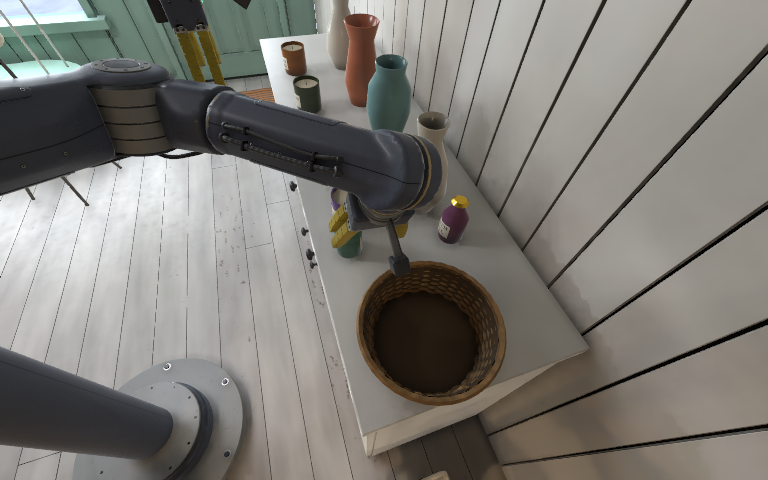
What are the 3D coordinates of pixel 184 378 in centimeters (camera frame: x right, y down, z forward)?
(-77.1, 53.5, 126.7)

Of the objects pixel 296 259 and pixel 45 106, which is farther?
pixel 296 259

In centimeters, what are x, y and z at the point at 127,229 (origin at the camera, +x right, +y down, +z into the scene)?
(-135.5, -5.5, 173.2)

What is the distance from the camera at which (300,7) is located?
2450 millimetres

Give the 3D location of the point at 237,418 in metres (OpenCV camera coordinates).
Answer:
(-0.533, 0.650, 1.194)

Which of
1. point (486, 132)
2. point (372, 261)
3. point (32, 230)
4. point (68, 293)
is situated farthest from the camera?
point (32, 230)

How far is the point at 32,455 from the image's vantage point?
1139 millimetres

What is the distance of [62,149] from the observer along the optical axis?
1.104 feet

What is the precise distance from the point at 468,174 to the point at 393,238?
21.50 inches

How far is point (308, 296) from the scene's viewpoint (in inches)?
60.90

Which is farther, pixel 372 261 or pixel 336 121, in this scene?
pixel 372 261

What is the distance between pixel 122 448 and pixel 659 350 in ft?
4.18

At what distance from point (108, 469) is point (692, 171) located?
159.0 centimetres

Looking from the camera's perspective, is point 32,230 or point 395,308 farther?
point 32,230

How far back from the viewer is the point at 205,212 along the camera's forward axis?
1825 mm

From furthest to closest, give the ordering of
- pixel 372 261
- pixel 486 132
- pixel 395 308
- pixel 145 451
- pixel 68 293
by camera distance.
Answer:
pixel 68 293
pixel 145 451
pixel 486 132
pixel 372 261
pixel 395 308

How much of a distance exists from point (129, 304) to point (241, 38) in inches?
81.92

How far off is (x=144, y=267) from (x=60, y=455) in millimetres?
769

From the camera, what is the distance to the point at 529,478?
3.270 feet

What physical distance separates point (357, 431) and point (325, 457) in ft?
0.45

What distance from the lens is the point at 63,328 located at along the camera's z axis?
55.36 inches

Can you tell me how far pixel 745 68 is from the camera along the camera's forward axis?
342 mm

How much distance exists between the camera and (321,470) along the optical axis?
3.773 ft
